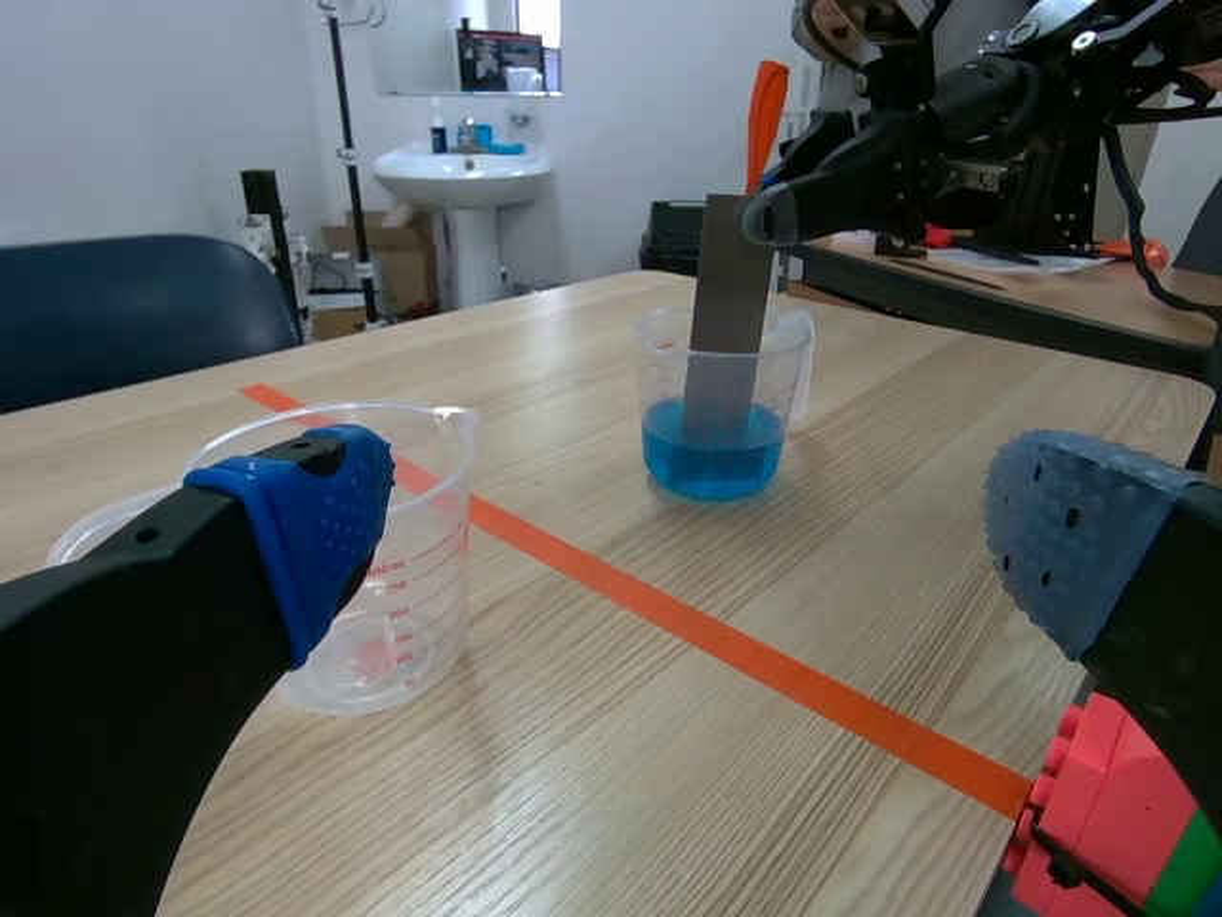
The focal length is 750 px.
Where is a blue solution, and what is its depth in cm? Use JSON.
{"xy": [722, 463], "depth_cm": 38.9}
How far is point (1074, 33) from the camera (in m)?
0.380
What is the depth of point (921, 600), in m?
0.329
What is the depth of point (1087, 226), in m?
1.045
